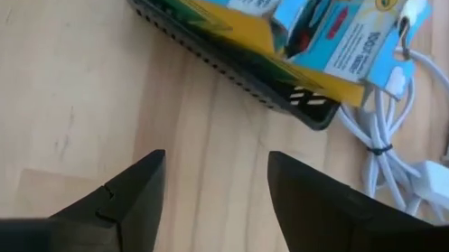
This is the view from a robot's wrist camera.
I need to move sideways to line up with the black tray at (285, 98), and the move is 0.043 m to the right.
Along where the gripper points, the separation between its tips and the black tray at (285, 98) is 0.069 m.
